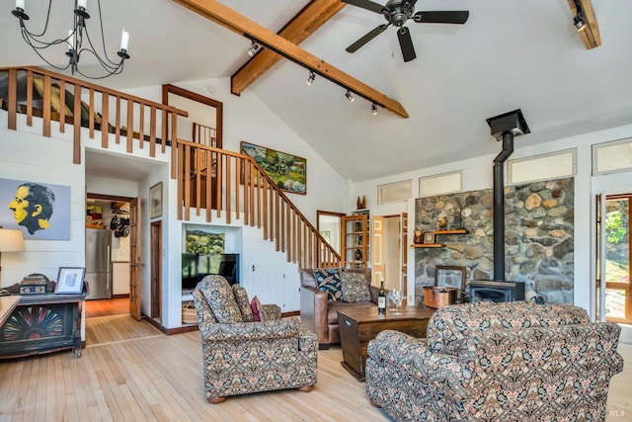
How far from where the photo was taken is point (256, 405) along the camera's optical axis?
106 inches

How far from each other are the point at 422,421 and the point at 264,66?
584cm

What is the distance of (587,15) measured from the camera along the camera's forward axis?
3.26 metres

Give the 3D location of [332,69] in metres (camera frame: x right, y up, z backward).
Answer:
(0.23, 2.01, -4.79)

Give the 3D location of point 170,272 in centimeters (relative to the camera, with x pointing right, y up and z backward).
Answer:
(-215, -90, -496)

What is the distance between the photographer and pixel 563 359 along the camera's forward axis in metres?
1.94

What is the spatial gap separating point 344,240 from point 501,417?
6429 mm

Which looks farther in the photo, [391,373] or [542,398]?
[391,373]

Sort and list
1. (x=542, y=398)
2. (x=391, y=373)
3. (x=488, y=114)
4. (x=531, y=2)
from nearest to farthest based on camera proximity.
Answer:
1. (x=542, y=398)
2. (x=391, y=373)
3. (x=531, y=2)
4. (x=488, y=114)

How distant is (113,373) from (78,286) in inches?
47.5

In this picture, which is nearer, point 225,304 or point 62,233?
point 225,304

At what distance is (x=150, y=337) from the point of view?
472cm

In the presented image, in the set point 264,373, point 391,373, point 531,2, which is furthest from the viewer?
point 531,2

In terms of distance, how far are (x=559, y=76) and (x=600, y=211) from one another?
76.8 inches

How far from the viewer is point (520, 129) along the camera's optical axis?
4.97 meters

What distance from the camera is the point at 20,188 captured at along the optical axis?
3855 mm

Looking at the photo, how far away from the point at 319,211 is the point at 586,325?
638 cm

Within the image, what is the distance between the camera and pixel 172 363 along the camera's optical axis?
12.0ft

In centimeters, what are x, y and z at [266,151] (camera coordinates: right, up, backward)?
(-110, 131, -744)

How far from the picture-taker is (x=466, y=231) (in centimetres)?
592

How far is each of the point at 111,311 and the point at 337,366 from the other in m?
5.22

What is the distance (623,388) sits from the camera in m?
3.05
